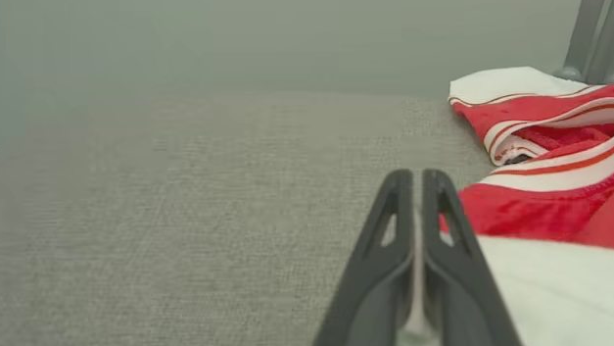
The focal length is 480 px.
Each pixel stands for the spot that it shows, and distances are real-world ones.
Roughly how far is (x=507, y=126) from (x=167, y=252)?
20.0 centimetres

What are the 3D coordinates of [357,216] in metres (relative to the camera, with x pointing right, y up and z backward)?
(0.027, -0.023, -0.258)

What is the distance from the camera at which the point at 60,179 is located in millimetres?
320

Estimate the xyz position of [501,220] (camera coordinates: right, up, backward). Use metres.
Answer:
(0.089, -0.022, -0.210)

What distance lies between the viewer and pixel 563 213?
8.16 inches

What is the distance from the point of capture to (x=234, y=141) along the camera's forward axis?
0.325 metres

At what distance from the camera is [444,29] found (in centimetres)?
60.8

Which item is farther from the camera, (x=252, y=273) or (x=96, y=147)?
(x=96, y=147)

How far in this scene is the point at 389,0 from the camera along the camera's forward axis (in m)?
0.597

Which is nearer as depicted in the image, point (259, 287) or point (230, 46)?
point (259, 287)

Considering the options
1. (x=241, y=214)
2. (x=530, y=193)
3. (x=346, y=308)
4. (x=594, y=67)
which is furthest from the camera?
(x=594, y=67)

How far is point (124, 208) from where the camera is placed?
0.289 metres

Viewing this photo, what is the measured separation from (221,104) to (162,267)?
157 mm

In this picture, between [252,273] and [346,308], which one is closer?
[346,308]

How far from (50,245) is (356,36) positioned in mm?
466

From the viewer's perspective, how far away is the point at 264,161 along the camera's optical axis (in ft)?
1.001

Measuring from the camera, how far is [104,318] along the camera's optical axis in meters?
0.233

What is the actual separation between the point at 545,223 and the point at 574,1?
1.573 ft

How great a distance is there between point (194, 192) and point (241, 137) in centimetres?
5.6

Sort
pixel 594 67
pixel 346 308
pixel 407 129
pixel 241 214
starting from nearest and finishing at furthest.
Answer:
pixel 346 308, pixel 241 214, pixel 407 129, pixel 594 67

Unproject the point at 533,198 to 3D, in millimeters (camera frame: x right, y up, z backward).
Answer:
(106, -12, -213)

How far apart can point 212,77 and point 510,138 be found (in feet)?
1.723

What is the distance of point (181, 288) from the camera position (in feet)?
0.782
